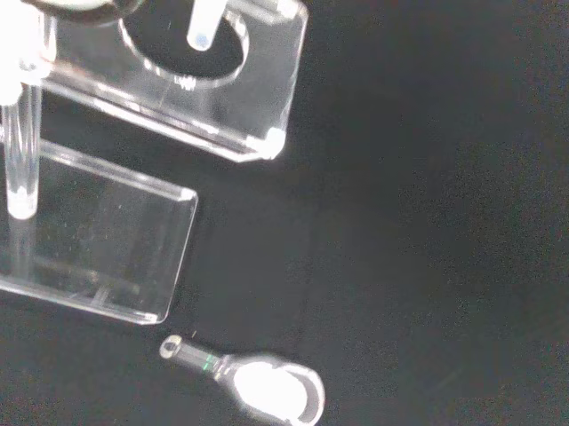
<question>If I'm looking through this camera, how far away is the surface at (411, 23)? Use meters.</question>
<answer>0.574 m.</answer>
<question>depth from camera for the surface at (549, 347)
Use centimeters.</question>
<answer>46.1 cm.</answer>
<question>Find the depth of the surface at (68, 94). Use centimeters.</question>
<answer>17.5 cm.</answer>
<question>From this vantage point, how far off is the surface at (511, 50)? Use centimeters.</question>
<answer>63.1 cm.</answer>
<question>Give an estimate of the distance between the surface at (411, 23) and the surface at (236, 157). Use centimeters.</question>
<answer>44.8 cm.</answer>
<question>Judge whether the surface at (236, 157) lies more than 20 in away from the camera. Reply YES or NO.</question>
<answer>NO.</answer>
